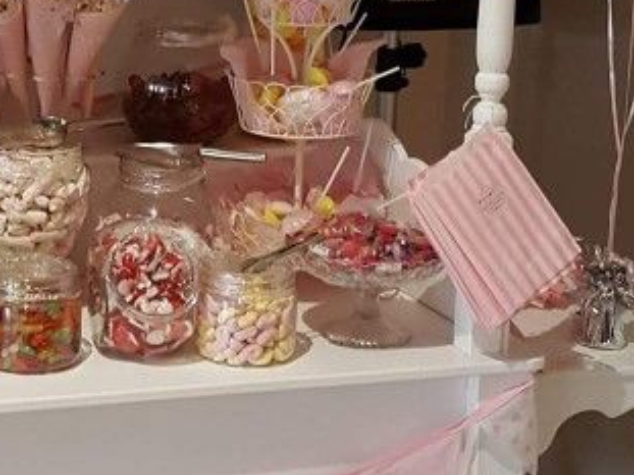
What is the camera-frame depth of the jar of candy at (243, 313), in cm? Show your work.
Opposite edges: (235, 260), (235, 368)
Real size parallel to the image plane ≈ 11.1 cm
Size in the image = 368 − 260 = 108 px
Focal length ≈ 2000 px
Depth = focal length × real size ÷ size in the image = 2000 × 11.1 ÷ 108 = 205.6 cm
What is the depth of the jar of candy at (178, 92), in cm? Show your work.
Opposite edges: (179, 23), (178, 145)
Real size parallel to the image plane ≈ 14.7 cm
Size in the image = √((179 − 178)² + (145 − 23)²) = 122 px
Depth = focal length × real size ÷ size in the image = 2000 × 14.7 ÷ 122 = 241.0 cm
